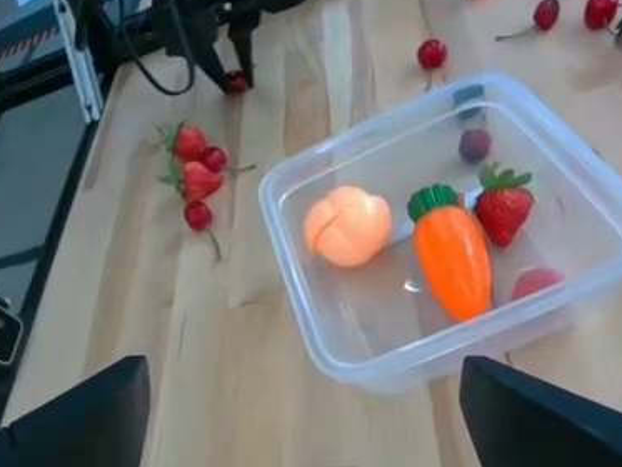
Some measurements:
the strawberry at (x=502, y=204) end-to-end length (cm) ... 5
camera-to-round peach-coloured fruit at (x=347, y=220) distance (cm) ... 34
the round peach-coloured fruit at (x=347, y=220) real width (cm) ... 5
